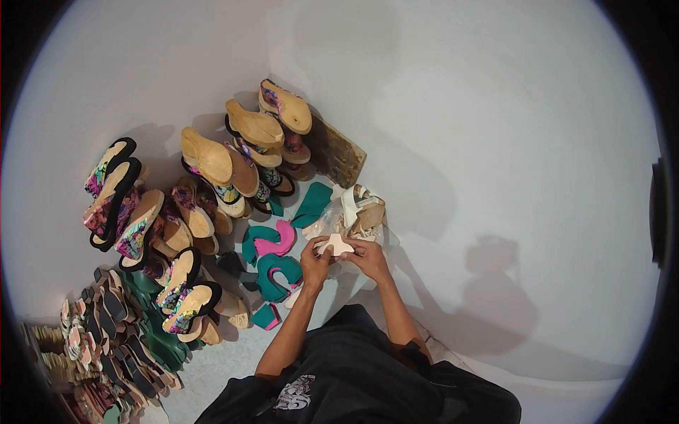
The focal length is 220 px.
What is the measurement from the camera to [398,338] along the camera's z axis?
42.2 cm

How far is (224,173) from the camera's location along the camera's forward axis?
0.451m

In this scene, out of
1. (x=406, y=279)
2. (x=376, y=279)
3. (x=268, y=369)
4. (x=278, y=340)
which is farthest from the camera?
(x=406, y=279)

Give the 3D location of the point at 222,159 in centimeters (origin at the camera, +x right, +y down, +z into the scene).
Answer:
(-25.8, -12.4, 45.2)

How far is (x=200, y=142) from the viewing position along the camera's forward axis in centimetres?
45.1

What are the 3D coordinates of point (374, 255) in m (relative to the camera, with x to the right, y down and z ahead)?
(0.097, 0.101, 0.506)

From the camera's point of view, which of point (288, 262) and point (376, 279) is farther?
point (288, 262)

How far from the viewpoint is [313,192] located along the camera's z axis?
810 mm

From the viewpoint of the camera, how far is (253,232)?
725 mm

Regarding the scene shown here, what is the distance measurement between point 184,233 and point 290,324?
0.376 m

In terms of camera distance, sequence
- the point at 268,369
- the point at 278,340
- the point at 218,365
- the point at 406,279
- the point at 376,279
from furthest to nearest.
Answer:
the point at 406,279, the point at 218,365, the point at 376,279, the point at 278,340, the point at 268,369

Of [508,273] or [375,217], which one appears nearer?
[508,273]

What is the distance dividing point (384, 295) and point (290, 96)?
568 mm

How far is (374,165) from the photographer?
609 mm

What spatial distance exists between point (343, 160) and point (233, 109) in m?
0.372

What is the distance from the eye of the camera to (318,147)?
29.52 inches

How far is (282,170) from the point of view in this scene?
798 mm

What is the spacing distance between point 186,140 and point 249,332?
61.3 centimetres

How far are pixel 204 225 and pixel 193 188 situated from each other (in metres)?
0.190

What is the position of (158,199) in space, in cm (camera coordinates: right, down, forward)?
(-43.2, -3.4, 41.1)

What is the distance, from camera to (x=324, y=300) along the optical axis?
675mm

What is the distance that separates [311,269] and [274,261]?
247 millimetres

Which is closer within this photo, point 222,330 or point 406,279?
point 222,330
